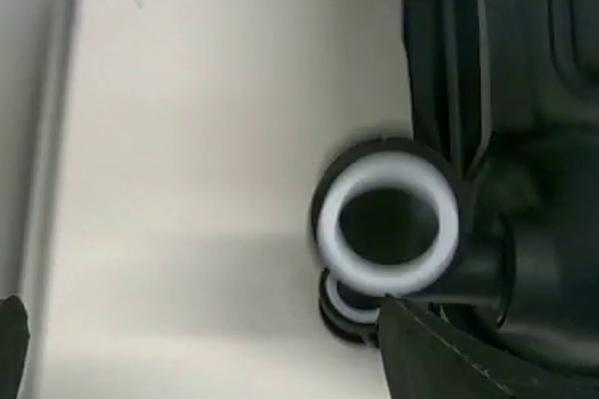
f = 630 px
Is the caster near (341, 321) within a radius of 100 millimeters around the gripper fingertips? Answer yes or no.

No.

